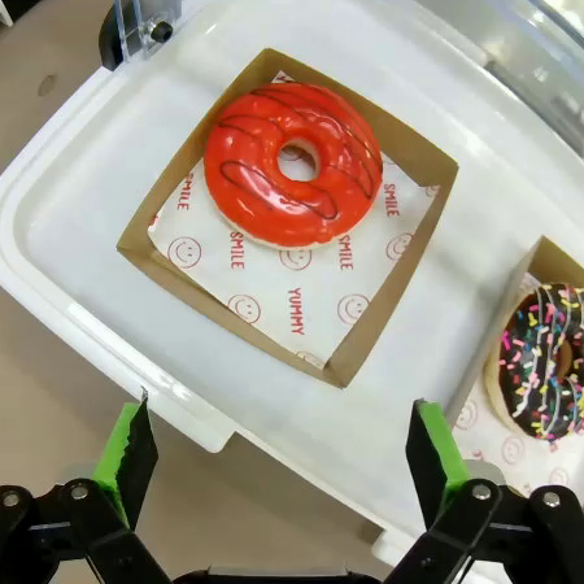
Would you say the red donut at (286,213) is wider than 2 inches? Answer yes or no.
=> Yes
will need to grip the cardboard box at (430,168), how wide is it
Measure in inches. No need to be exact.
=> 5 inches
Report the depth value at the chocolate donut at (548,366). Measure in inches. No need to be exact.
=> 9 inches
